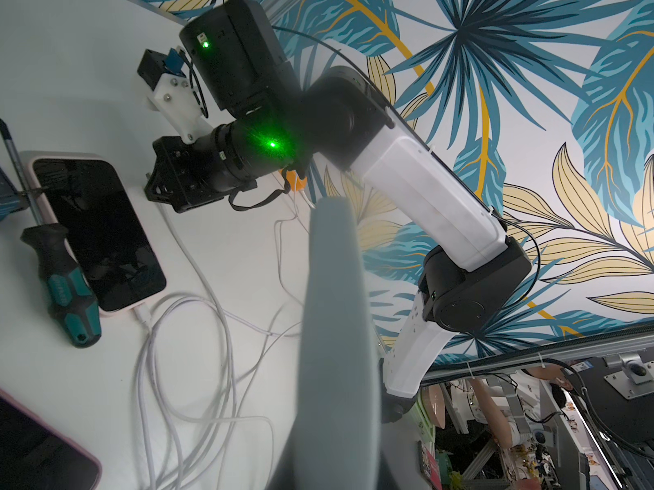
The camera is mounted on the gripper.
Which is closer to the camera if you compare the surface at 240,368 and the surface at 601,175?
The surface at 240,368
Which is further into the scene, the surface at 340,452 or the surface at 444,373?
The surface at 444,373
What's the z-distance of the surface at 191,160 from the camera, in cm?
29.4 cm
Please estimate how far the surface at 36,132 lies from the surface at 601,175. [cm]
91.1 cm
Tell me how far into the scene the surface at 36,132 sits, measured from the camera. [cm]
26.6 cm
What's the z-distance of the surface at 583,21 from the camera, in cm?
50.4 cm
